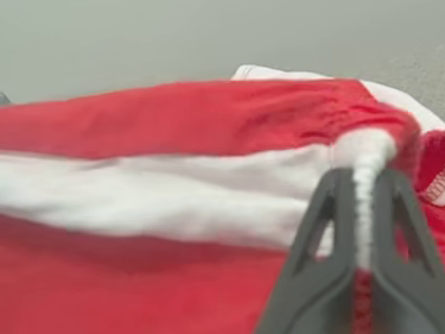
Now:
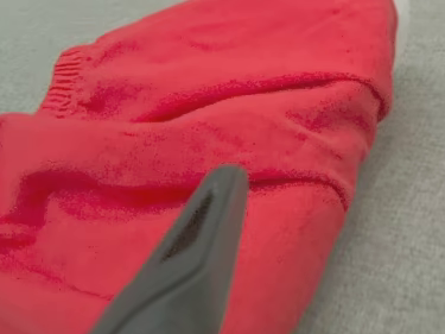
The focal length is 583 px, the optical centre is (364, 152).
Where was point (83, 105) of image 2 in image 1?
hidden
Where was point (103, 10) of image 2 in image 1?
hidden
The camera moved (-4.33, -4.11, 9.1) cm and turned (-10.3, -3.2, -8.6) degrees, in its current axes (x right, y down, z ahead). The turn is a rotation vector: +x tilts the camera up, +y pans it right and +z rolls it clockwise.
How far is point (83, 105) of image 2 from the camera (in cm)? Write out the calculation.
Match in image 1: hidden, so can't triangulate
Estimated depth ≈ 21.6 cm
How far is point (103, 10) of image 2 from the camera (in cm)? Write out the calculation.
Match in image 1: hidden, so can't triangulate
Estimated depth ≈ 38.9 cm
